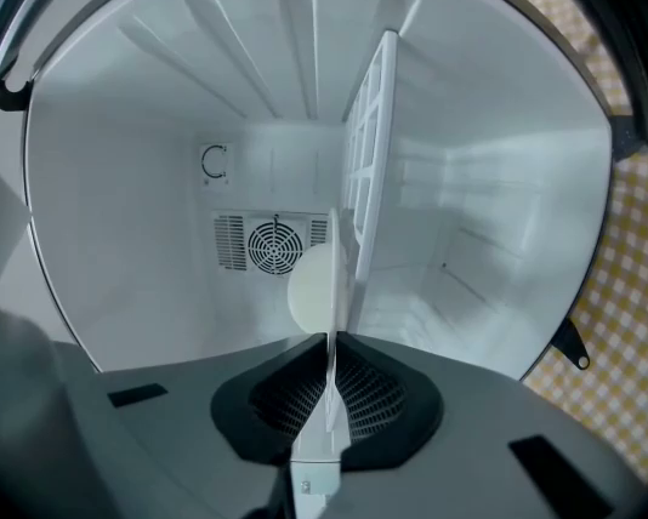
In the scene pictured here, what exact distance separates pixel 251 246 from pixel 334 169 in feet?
0.535

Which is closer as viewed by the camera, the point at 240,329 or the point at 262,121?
the point at 262,121

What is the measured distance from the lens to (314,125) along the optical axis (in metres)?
0.201

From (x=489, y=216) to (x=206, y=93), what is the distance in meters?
0.314

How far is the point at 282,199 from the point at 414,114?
18.9cm

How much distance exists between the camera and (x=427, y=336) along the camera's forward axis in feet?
0.892

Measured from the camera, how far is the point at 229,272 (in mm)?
287

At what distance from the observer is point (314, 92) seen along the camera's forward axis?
0.397 ft

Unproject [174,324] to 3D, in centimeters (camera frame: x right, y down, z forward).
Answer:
(-21.3, 9.5, 21.7)

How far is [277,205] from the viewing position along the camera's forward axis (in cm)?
24.5

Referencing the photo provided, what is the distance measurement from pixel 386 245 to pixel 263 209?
0.189 m

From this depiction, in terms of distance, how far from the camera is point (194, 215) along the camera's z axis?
24.2cm

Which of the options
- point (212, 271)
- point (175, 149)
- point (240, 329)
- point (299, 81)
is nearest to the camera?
point (299, 81)

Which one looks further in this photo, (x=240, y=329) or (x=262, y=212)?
(x=240, y=329)

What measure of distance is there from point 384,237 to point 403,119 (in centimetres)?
16.1

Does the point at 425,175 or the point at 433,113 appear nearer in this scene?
the point at 433,113

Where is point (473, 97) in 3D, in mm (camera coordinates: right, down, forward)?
(107, -115, 80)

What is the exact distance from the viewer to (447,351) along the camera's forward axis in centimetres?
22.1

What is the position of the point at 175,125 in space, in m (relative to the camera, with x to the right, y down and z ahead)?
(-0.180, -0.156, 0.153)

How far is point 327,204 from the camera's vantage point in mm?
245

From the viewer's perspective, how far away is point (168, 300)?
0.679 ft

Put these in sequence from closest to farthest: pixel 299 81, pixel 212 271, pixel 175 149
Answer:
pixel 299 81 < pixel 175 149 < pixel 212 271

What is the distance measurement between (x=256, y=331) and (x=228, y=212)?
219 millimetres
